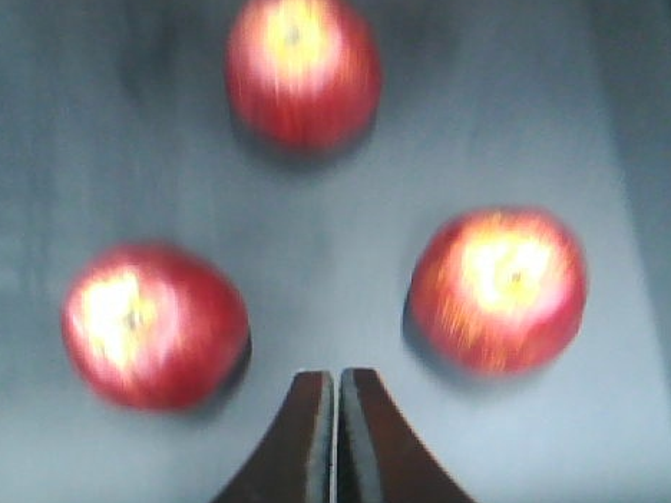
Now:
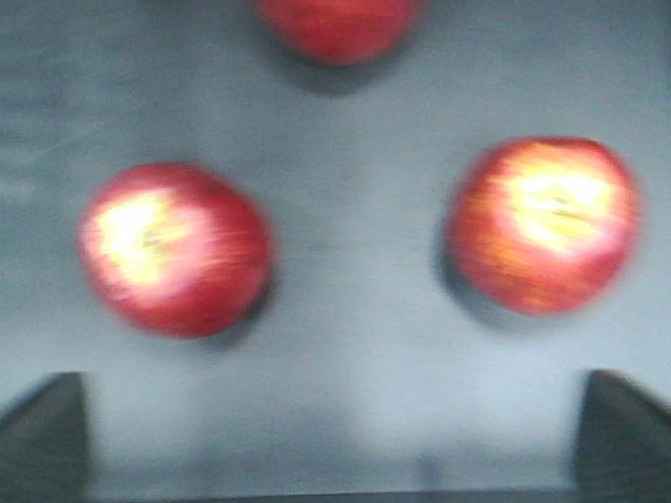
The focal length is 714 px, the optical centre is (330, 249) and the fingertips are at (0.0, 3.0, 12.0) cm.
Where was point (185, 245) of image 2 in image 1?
[161, 322]
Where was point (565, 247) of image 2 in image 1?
[519, 310]
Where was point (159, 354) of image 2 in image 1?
[138, 430]
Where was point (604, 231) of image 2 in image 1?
[553, 294]
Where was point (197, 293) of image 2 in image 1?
[173, 368]
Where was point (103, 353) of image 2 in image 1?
[84, 431]
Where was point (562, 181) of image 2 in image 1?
[513, 249]
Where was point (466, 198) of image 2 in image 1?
[429, 268]
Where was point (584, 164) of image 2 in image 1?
[531, 232]
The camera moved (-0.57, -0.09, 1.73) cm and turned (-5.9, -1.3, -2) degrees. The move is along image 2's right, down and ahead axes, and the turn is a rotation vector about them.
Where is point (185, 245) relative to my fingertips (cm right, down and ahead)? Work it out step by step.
Match in image 1: (161, 322)
Lens distortion: small
Without the rotation = (161, 322) rotated by (5.9, 1.3, 2) degrees = (178, 242)
Shift in x = 178 - 185 = -7 px, too small to triangulate
Depth ≈ 25.8 cm
Right of the camera = (x - centre x) · depth / focal length = (185 - 330) · 25.8 / 714 = -5.2 cm
Down from the camera = (y - centre y) · depth / focal length = (245 - 249) · 25.8 / 714 = -0.1 cm
Offset = (right, down, depth) - fingertips = (-5.2, -0.1, 25.8) - (0.0, 3.0, 12.0) = (-5.2, -3.1, 13.8) cm
Between the fingers? no
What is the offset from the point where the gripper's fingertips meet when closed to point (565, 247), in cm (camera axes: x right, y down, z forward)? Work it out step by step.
Match in image 1: (519, 310)
Lens distortion: small
Without the rotation = (519, 310) rotated by (5.9, 1.3, 2) degrees = (535, 243)
Shift in x = 535 - 565 = -30 px
Pixels from centre = 535 - 330 = 205 px
Depth = (focal length · move right - pixels from centre · move ahead) / shift = (714 · (-0.57) - 205 · 1.73) / (-30) = (-406.98 - 354.65) / (-30) = -761.63 / (-30) = 25.4 cm
Right of the camera = (x - centre x) · depth / focal length = (565 - 330) · 25.4 / 714 = 8.4 cm
Down from the camera = (y - centre y) · depth / focal length = (247 - 249) · 25.4 / 714 = -0.1 cm
Offset = (right, down, depth) - fingertips = (8.4, -0.1, 25.4) - (0.0, 3.0, 12.0) = (8.4, -3.1, 13.4) cm
Between the fingers? no
